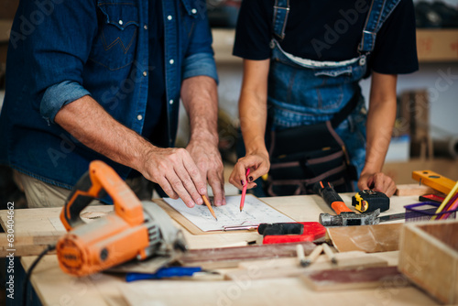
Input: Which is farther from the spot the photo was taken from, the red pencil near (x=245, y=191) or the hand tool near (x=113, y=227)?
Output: red pencil
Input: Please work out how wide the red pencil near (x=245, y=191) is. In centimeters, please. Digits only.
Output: 0.8
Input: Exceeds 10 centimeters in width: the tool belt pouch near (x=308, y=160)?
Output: Yes
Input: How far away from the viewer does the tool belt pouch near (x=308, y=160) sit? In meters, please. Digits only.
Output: 2.000
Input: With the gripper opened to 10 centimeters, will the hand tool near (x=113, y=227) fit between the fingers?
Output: No
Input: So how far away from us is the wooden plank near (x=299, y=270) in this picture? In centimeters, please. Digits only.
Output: 132.7
